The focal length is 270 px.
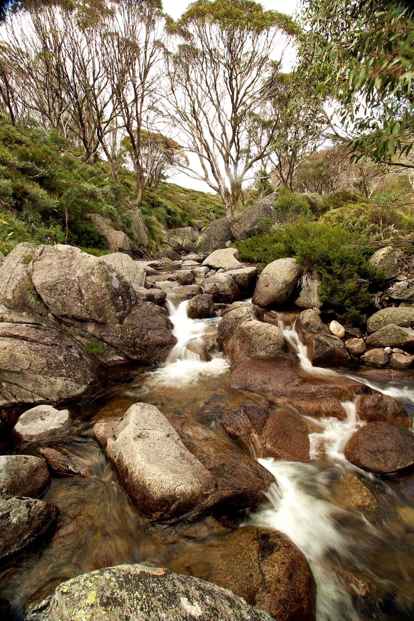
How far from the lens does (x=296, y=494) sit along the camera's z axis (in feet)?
11.7

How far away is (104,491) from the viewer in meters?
3.33

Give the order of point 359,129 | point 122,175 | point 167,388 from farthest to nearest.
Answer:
point 122,175 → point 167,388 → point 359,129

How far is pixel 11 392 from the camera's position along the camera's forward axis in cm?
484

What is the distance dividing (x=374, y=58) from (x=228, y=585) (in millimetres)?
5483

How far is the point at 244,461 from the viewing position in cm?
373

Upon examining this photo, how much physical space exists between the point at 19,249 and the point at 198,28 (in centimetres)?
1978

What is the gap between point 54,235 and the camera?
1002cm

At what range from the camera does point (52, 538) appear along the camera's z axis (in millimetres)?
2717

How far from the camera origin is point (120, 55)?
1681 centimetres

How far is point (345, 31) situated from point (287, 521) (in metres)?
10.0

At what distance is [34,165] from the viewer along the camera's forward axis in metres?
12.4

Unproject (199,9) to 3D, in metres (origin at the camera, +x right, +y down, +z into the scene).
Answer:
(-0.45, -18.22, 16.55)

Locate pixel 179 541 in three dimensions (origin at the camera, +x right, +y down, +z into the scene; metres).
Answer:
(-0.28, 2.38, 2.82)

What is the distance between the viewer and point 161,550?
2.75 metres

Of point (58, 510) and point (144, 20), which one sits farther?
point (144, 20)

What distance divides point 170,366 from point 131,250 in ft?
36.2

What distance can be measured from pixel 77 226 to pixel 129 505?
12477 millimetres

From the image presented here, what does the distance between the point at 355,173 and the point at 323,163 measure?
5764mm

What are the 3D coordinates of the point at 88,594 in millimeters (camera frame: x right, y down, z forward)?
(-699, 1681, 1616)

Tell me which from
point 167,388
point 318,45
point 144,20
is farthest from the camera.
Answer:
point 144,20

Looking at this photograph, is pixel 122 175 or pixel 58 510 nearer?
pixel 58 510
